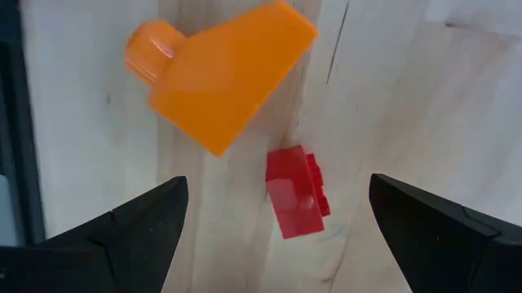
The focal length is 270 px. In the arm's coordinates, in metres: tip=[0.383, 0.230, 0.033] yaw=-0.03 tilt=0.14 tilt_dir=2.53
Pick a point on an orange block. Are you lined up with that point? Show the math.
Orange block: at (214, 72)
Spot straight below the gripper: (285, 185)
Error right in the picture ≈ -0.027 m
Error up in the picture ≈ 0.047 m
Picture right, in the arm's axes = (cos(yaw), sin(yaw)) = (cos(-0.03), sin(-0.03)) = (1.000, -0.030)
Picture up, in the arm's axes = (-sin(yaw), cos(yaw)) = (0.030, 1.000)
Move = error right × picture right + error up × picture up = -0.027 × (1.000, -0.030) + 0.047 × (0.030, 1.000) = (-0.026, 0.048) m
New position = tip + move = (0.383, 0.230) + (-0.026, 0.048) = (0.357, 0.278) m
Distance to move = √((-0.026)² + 0.048²) = 0.055 m
Lined up (within 0.02 m)? 0.055 ≥ 0.02, so no
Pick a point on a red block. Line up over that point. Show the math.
Red block: at (294, 177)
Spot straight below the gripper: (285, 185)
Error right in the picture ≈ 0.004 m
Error up in the picture ≈ 0.004 m
Picture right, in the arm's axes = (cos(yaw), sin(yaw)) = (cos(-0.03), sin(-0.03)) = (1.000, -0.030)
Picture up, in the arm's axes = (-sin(yaw), cos(yaw)) = (0.030, 1.000)
Move = error right × picture right + error up × picture up = 0.004 × (1.000, -0.030) + 0.004 × (0.030, 1.000) = (0.004, 0.004) m
New position = tip + move = (0.383, 0.230) + (0.004, 0.004) = (0.387, 0.234) m
Distance to move = √(0.004² + 0.004²) = 0.006 m
Lined up before moving (within 0.02 m)? 0.006 < 0.02, so yes
